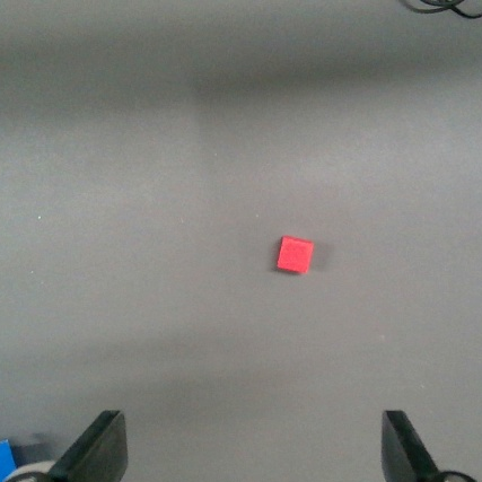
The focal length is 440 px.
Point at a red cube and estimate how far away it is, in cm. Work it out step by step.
Position in the image: (295, 256)
Edges: (292, 270), (298, 238)
Span in the image = sqrt((298 - 292)^2 + (270 - 238)^2) = 33 px
Real span ≈ 3.9 cm
Depth = focal length * real span / span in the image = 440 * 3.9 / 33 = 52.0 cm
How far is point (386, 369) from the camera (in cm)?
56.2
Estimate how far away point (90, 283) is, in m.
0.547
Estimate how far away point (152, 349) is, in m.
0.559
